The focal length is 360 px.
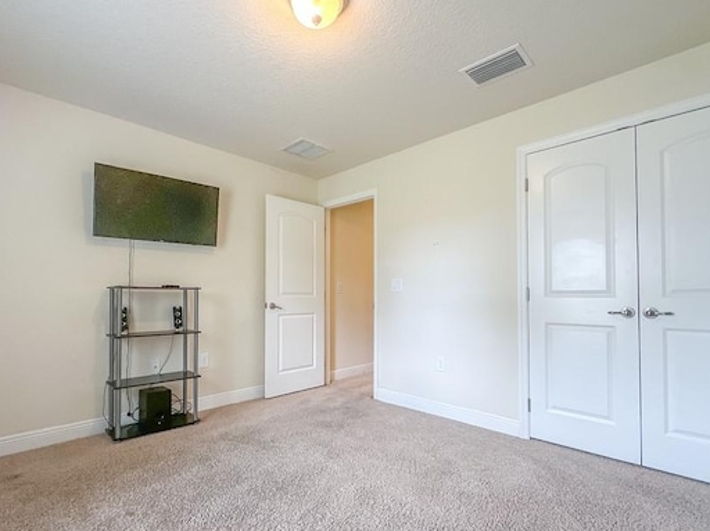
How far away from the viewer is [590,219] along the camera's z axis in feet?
8.00

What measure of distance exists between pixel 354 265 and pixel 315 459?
2.86m

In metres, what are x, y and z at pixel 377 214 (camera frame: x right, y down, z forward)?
(0.22, -0.50, 3.71)

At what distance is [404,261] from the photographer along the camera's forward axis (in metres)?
3.46

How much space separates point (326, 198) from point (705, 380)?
3.48 metres

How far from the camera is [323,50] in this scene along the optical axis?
6.92ft

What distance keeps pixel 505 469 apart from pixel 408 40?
8.16 feet

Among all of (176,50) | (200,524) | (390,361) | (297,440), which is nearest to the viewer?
(200,524)

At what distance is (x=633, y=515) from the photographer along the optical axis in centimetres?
166

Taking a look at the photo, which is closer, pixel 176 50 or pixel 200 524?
pixel 200 524

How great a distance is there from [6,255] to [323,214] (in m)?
2.76

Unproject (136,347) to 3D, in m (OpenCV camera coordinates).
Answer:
(-1.78, 0.67, 2.83)

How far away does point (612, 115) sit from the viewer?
2.42 m

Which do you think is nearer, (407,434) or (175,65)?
(175,65)

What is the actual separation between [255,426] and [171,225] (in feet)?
5.82

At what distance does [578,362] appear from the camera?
2.42 metres

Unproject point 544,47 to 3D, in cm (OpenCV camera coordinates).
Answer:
(104, -120, 214)

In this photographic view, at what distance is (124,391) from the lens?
2721mm

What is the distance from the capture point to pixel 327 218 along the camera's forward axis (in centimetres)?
427

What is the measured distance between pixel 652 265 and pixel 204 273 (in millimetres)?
3344

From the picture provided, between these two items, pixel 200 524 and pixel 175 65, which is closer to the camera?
pixel 200 524

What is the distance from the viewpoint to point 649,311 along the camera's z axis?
7.17 feet

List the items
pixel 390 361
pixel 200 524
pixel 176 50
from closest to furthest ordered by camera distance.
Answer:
1. pixel 200 524
2. pixel 176 50
3. pixel 390 361
